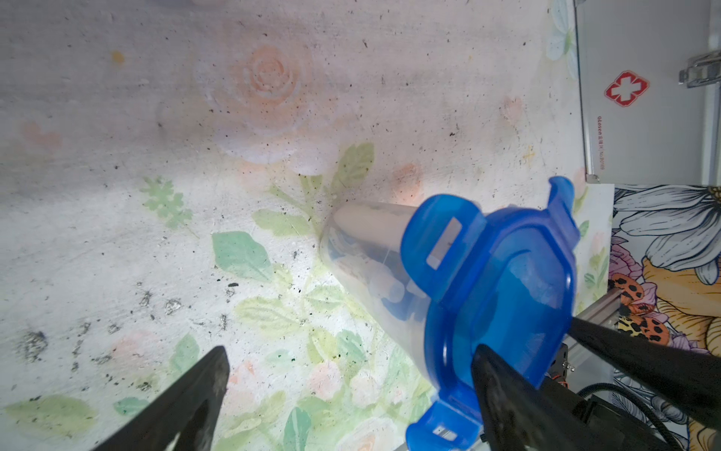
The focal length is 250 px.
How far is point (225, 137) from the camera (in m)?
0.180
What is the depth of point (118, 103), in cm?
15.3
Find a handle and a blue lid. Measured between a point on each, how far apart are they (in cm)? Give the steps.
Handle: pixel (444, 207), depth ≈ 8.7 cm
Blue lid: pixel (492, 267), depth ≈ 9.5 cm
Offset in the image plane ≈ 2.9 cm
Depth offset = 9.5 − 8.7 = 0.8 cm
Distance = √(offset in the image plane² + depth offset²) = √(2.9² + 0.8²) = 3.0 cm
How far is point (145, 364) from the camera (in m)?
0.176
